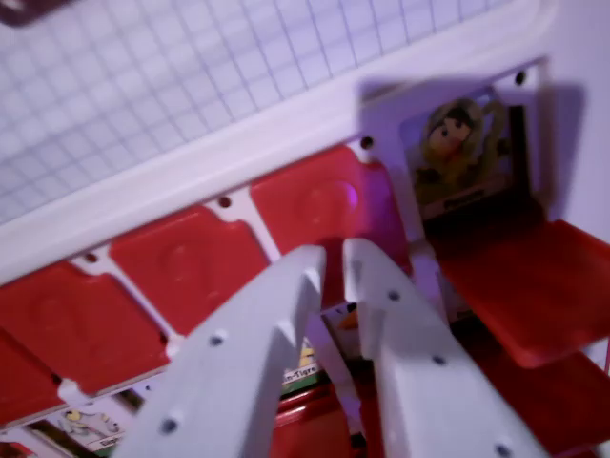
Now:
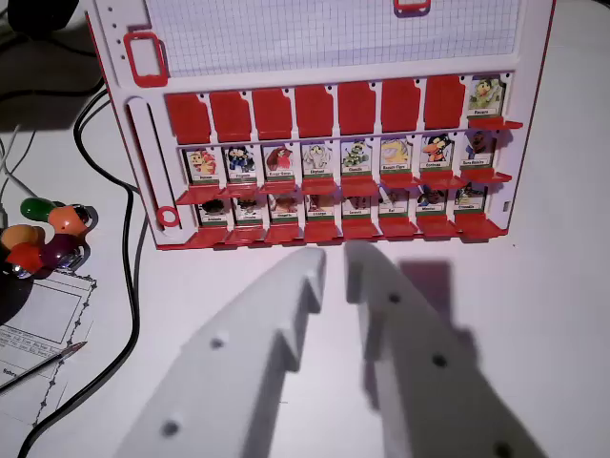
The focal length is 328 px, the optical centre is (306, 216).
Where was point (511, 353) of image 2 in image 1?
out of view
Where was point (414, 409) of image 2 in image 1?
on the gripper
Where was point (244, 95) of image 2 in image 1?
out of view
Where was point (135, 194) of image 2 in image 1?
out of view
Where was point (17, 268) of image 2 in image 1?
out of view
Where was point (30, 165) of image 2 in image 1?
out of view
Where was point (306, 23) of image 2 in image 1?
out of view
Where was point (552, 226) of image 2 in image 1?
out of view
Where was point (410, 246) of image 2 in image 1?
out of view
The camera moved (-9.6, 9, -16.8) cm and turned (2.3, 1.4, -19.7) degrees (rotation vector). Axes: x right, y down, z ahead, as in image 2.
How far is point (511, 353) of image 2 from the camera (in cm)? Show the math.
Same point in image 1: out of view, so can't triangulate
Estimated depth ≈ 25.7 cm
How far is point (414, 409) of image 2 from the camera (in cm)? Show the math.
Same point in image 1: it moves with the camera, so can't triangulate
Estimated depth ≈ 6.5 cm
